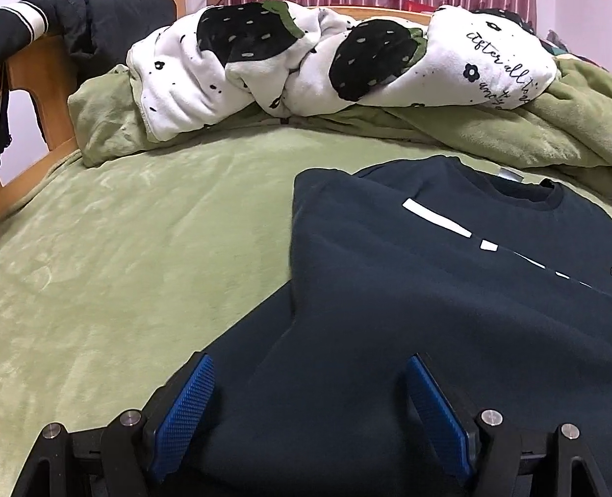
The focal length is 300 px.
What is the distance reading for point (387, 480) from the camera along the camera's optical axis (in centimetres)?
8.4

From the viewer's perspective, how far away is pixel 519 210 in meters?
0.26

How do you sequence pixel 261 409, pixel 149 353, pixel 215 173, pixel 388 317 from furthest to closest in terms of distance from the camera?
1. pixel 215 173
2. pixel 149 353
3. pixel 388 317
4. pixel 261 409

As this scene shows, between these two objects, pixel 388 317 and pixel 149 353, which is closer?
pixel 388 317

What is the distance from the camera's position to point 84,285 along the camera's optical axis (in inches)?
8.07

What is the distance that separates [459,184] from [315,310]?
23.7 cm

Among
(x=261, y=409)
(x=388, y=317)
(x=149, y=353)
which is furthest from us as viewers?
(x=149, y=353)

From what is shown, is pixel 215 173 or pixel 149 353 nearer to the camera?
pixel 149 353

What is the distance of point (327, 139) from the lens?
42.3 centimetres

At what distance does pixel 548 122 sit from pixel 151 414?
0.56m

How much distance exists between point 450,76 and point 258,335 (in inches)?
15.20

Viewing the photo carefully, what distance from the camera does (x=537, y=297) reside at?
0.511 ft

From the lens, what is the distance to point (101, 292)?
0.20 metres

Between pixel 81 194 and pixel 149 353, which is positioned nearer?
pixel 149 353

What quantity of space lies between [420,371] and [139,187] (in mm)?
374

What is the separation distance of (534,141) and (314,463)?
1.588ft

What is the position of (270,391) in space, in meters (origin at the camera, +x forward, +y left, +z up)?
(0.116, 0.015, -0.060)

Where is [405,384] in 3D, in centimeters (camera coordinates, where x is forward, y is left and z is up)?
(11.2, -4.2, -5.6)

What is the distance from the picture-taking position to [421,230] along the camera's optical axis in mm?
199

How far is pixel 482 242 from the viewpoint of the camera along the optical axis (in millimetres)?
200

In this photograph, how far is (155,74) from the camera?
0.38 m

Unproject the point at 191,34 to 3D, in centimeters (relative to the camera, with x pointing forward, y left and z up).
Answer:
(37.1, 18.4, 35.2)

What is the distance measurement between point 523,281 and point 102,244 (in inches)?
14.17
